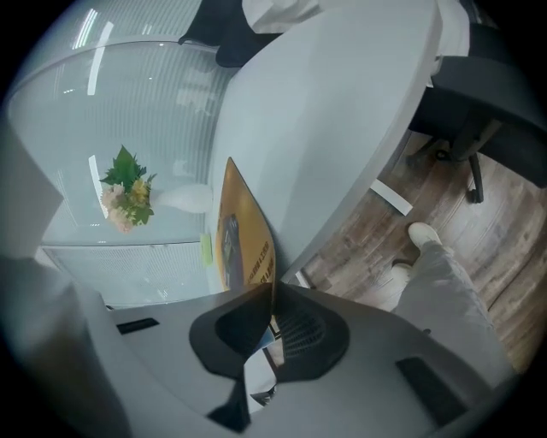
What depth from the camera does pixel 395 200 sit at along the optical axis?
2.516ft

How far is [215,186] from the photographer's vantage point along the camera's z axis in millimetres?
402

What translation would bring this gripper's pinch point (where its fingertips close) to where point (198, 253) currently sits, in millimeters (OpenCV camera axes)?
(-597, 221, 813)

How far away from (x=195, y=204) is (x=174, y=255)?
28.80 inches

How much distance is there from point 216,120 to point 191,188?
13.50 inches

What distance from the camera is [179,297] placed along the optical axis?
120.7 centimetres

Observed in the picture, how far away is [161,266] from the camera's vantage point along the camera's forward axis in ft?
2.681

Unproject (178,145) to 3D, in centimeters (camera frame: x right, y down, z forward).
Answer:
(-43.0, -32.6, 45.0)

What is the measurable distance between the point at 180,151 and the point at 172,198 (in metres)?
0.294

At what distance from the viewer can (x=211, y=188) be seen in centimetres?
47.2

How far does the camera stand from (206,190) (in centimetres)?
41.2

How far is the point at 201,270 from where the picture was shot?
1.074m

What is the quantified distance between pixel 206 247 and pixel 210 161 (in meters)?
0.404

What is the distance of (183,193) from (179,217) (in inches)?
16.75

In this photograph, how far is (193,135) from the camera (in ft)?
1.500

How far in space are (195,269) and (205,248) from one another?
0.762 meters

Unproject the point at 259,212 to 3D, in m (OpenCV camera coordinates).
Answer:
(-0.017, -0.007, 0.136)

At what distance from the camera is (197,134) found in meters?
0.462

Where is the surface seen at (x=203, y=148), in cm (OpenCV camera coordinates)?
(-33.2, -32.9, 51.5)
